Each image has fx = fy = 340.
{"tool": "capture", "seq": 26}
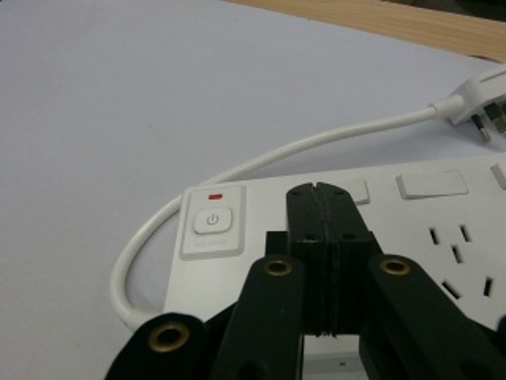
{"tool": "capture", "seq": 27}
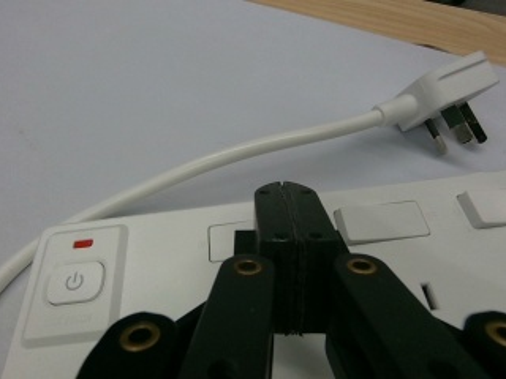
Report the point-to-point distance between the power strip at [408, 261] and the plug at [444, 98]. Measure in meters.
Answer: 0.075
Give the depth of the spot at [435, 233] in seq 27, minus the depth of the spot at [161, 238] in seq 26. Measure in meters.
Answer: -0.083
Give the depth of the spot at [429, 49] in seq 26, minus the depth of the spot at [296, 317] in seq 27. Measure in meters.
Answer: 0.176
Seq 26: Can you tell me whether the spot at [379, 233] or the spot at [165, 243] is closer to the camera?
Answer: spot at [379, 233]
